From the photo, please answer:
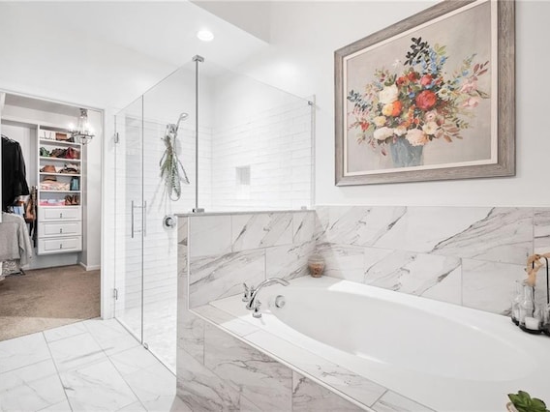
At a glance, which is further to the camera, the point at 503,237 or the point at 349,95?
the point at 349,95

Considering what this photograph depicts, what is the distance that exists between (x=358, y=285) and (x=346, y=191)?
2.20 ft

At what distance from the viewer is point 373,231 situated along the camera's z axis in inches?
80.1

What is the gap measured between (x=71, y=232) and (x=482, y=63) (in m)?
5.43

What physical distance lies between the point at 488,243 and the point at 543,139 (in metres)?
0.55

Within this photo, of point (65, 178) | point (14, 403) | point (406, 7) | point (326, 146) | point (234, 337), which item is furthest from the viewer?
point (65, 178)

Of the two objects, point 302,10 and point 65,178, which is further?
point 65,178

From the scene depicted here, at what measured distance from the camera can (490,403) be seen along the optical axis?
87 cm

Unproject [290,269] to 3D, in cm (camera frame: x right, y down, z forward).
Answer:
(10, 46, 214)

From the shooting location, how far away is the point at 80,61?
8.05 ft

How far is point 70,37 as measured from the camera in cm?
241

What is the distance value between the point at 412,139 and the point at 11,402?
2.70 metres

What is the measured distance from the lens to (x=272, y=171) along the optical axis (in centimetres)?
241

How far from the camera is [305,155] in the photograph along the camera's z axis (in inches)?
94.8

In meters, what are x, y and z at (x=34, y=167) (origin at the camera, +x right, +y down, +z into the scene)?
(-3.89, -0.62, 4.59)

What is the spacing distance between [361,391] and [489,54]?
1713 mm

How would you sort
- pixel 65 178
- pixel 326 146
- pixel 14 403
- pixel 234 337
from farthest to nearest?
pixel 65 178
pixel 326 146
pixel 14 403
pixel 234 337

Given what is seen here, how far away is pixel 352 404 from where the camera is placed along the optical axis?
2.90 feet

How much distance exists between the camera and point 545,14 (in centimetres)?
144

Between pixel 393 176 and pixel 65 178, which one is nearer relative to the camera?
pixel 393 176

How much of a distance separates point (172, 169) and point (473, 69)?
1.85m

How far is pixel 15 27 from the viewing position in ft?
7.06

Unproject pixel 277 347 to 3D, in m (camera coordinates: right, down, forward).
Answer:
(0.01, 0.56, 1.17)
